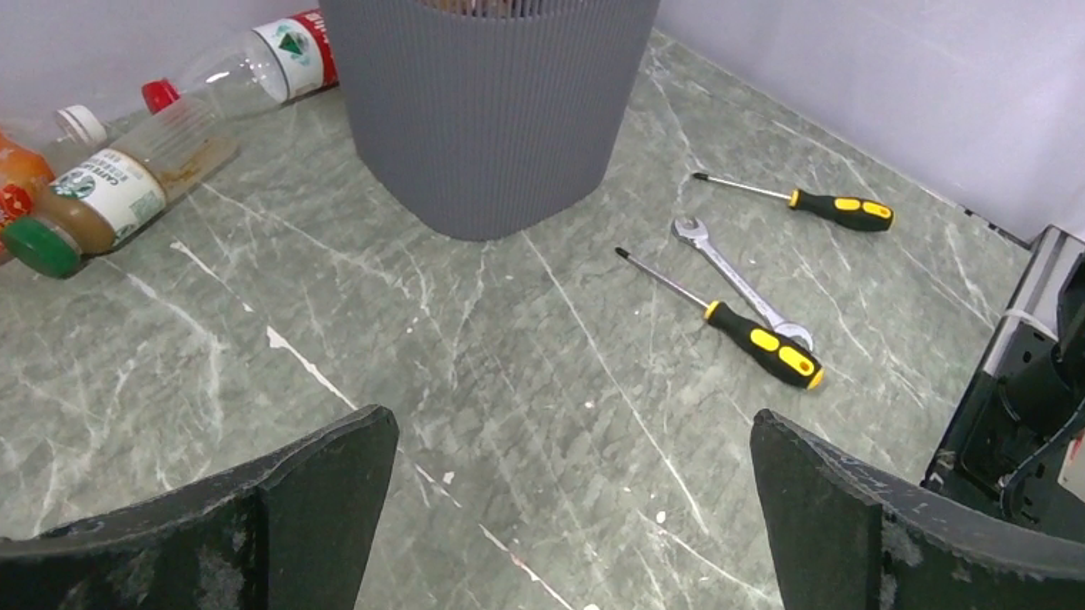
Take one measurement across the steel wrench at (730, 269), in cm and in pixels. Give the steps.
Physical span ≈ 17.2 cm
Edges: (678, 219), (814, 349)
Span in the image = √((814 - 678)² + (349 - 219)²) = 188 px
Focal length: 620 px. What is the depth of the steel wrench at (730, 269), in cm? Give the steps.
Depth = focal length × physical span / span in the image = 620 × 17.2 / 188 = 56.7 cm
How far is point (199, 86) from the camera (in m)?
0.532
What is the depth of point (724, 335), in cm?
51.1
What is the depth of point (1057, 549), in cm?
7.0
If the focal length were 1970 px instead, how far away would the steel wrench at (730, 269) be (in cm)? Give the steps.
Depth = focal length × physical span / span in the image = 1970 × 17.2 / 188 = 180.2 cm
